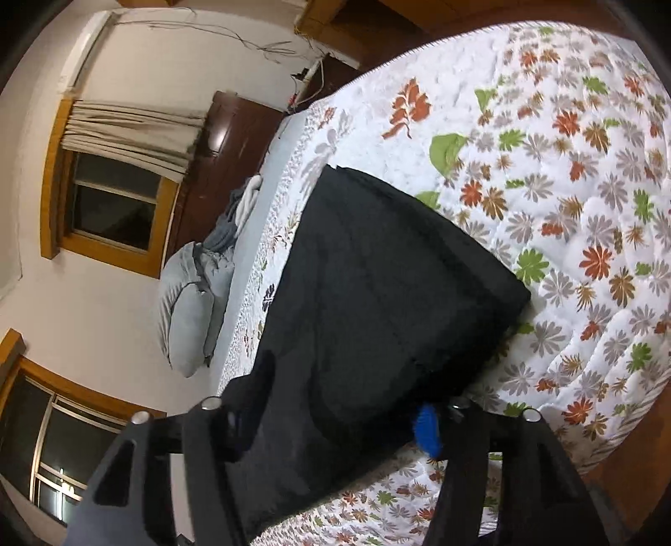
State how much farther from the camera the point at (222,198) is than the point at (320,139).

1.36m

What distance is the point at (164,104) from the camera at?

1.29m

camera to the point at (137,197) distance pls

1.72m

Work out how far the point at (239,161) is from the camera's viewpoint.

1.68m

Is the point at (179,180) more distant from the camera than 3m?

No

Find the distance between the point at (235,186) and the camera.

1.76m

